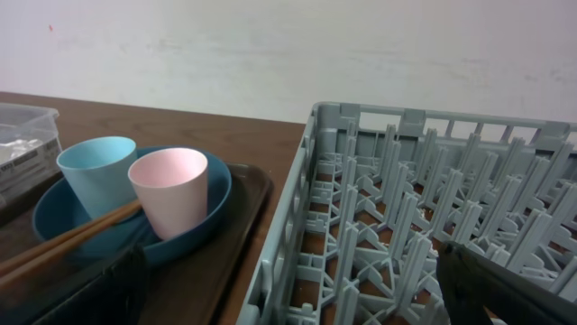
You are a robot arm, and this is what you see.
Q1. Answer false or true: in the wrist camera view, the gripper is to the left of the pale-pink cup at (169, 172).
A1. false

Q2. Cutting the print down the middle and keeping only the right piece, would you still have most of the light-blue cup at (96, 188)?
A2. no

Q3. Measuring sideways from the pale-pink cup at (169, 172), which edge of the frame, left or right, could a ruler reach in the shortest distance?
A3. left

